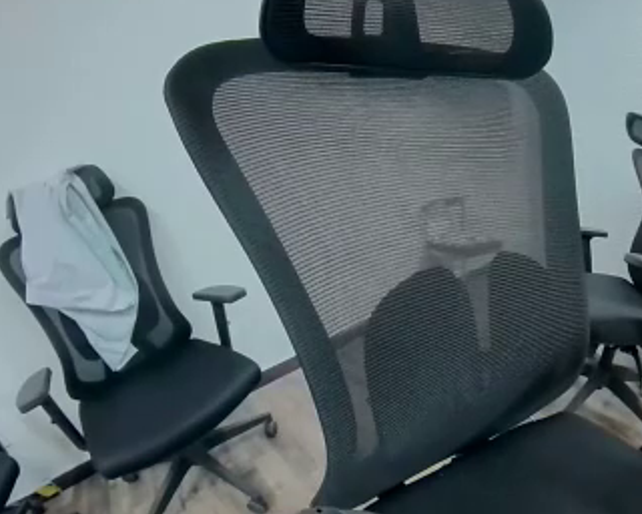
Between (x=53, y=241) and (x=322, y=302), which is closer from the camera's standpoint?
(x=322, y=302)

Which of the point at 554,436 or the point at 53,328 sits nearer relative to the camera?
the point at 554,436

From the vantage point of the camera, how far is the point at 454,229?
0.33m

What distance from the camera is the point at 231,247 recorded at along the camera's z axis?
1267 millimetres

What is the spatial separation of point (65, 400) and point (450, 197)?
1.37m

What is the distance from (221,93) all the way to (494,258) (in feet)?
1.08

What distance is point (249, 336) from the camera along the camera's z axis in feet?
4.36

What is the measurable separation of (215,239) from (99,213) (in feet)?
1.48

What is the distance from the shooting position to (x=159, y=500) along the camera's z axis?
65.8 centimetres

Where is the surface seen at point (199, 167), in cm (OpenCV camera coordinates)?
(-9.9, -7.8, 25.5)

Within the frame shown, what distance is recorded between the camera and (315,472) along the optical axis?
0.81 meters

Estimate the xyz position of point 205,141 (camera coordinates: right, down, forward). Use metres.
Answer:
(-0.096, -0.103, 0.261)

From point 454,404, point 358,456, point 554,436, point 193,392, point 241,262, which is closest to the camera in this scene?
point 358,456

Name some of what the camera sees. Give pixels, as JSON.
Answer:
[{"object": "mesh backrest", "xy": [376, 247]}]

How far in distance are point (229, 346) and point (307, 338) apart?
790mm

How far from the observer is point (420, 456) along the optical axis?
0.942 feet

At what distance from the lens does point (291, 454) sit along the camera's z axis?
89.7cm

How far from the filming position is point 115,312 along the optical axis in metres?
0.85
